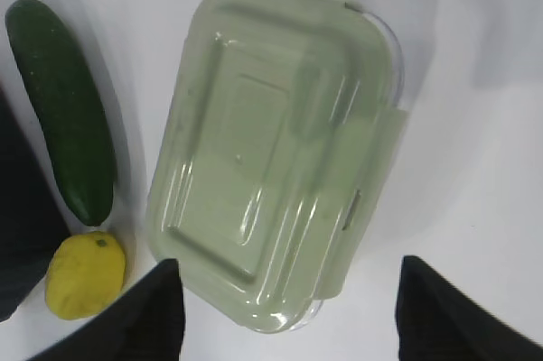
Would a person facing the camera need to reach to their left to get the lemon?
no
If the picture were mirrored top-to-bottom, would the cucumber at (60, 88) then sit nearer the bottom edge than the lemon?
yes
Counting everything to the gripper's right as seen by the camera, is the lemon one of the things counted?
no
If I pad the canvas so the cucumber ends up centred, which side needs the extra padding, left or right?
left
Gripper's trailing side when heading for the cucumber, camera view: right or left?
right
